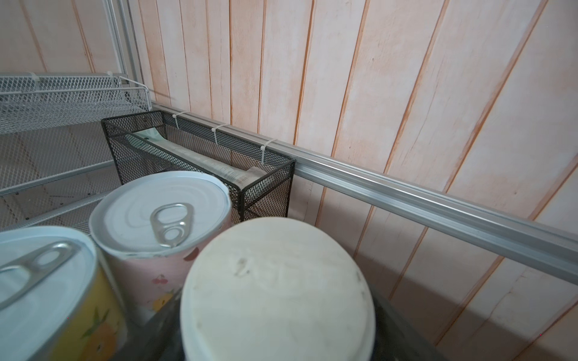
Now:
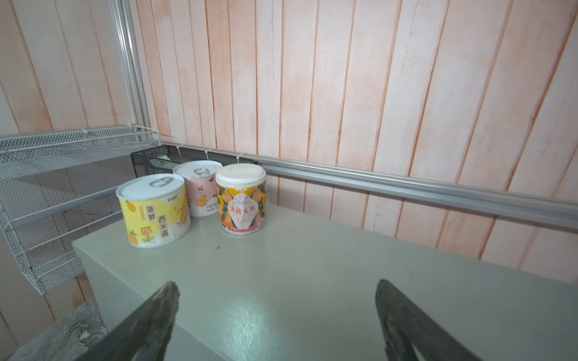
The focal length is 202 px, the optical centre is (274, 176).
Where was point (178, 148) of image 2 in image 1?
[175, 117]
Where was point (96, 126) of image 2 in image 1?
[58, 71]
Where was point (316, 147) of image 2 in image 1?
[411, 149]
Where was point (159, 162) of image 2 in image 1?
[139, 140]
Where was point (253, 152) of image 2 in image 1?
[287, 139]
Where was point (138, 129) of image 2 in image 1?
[125, 82]
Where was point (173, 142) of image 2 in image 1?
[171, 106]
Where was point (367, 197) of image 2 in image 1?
[499, 259]
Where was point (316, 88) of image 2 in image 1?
[447, 26]
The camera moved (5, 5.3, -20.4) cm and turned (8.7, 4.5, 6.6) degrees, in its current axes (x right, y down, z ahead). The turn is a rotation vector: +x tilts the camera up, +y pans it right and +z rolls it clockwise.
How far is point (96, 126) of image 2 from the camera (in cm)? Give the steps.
Same point in image 1: (58, 71)
Lens distortion: small, but non-square pixels can throw off triangulation
Depth ≈ 58.2 cm
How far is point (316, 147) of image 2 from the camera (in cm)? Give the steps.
Same point in image 1: (411, 149)
Lens distortion: small
With the camera's turn undone = (411, 149) rotated by (-8.7, -4.5, -6.6) degrees = (385, 167)
Disparity in x = 385 − 316 = 69 px
Pixels from centre = 385 − 274 = 111 px
Depth = (focal length × move right − pixels from centre × move ahead) / disparity = (202 × 5 − 111 × (-20.4)) / 69 = (1010 − (-2264.4)) / 69 = 3274.4 / 69 = 47.5 cm
